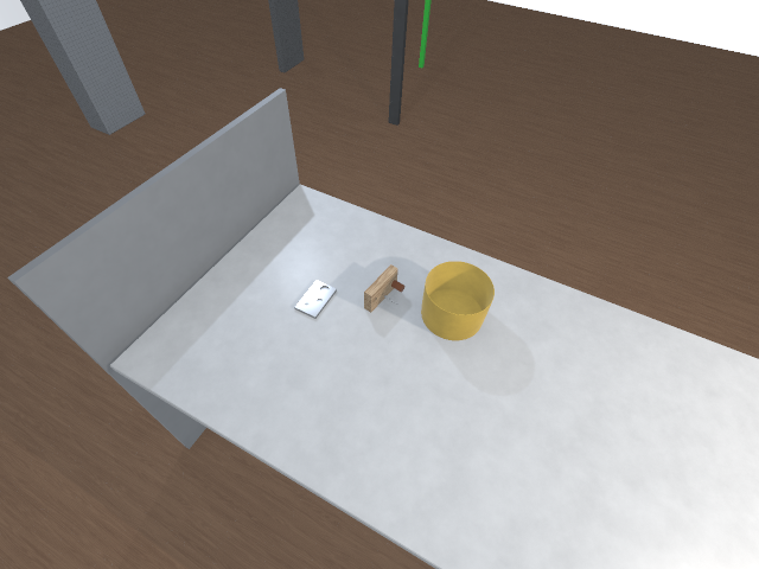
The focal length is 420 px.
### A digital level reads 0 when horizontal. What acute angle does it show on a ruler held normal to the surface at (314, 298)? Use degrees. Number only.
88

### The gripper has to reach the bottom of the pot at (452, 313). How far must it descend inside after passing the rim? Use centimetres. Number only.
11.5

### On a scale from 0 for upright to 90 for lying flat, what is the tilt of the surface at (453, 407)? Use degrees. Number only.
90

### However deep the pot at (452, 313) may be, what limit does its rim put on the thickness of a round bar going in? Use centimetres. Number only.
17.0

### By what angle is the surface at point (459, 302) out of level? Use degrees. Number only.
0

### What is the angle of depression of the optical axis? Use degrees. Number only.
51

